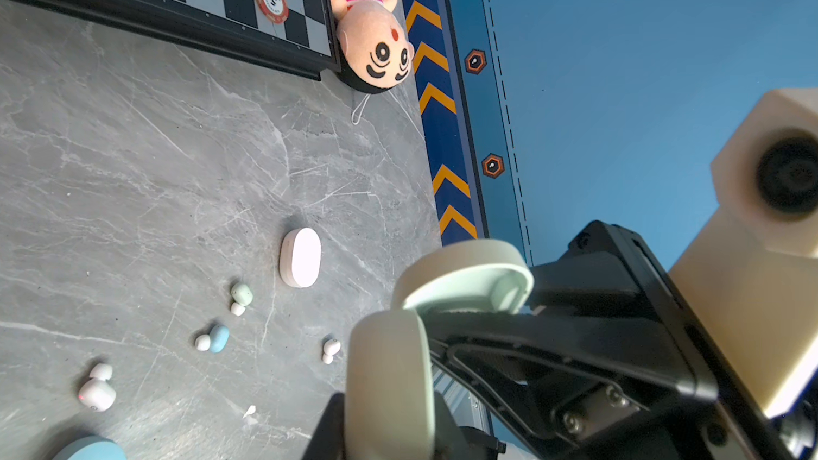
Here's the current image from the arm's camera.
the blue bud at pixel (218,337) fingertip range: 26.6 cm
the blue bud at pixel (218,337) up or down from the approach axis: down
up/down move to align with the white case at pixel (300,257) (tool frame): 13.1 cm down
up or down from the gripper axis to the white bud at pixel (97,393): down
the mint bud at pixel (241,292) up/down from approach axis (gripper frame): 13.0 cm down
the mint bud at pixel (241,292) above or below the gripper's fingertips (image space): above
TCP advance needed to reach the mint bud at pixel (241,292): 20.5 cm
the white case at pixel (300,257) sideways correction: 8.6 cm left
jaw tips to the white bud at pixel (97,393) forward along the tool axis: 10.3 cm
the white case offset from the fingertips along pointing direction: 25.9 cm
